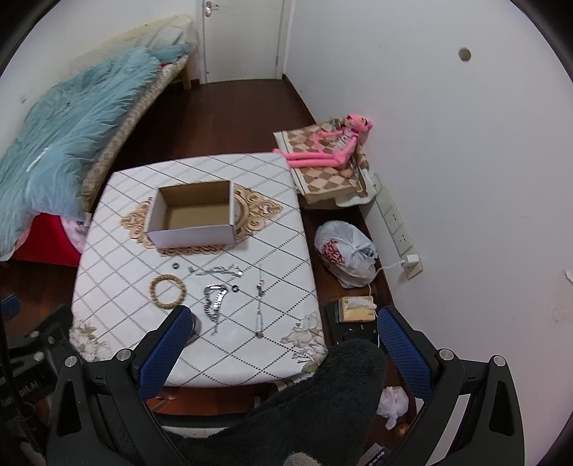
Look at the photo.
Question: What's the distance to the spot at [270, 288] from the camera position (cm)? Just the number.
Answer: 41.6

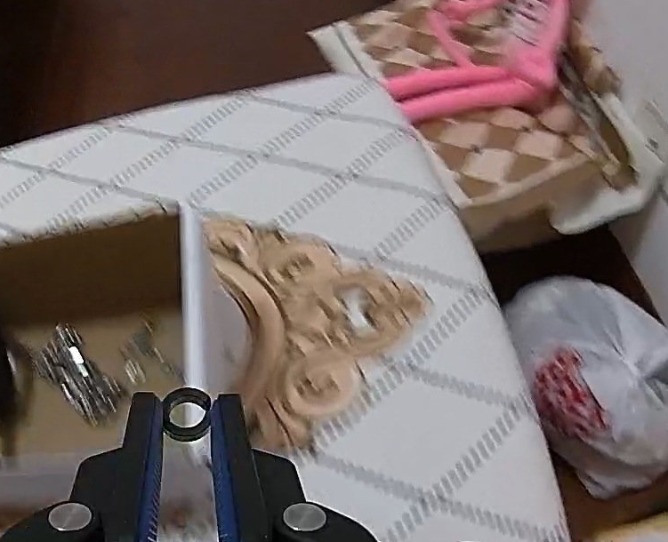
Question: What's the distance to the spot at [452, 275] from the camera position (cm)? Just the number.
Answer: 30.1

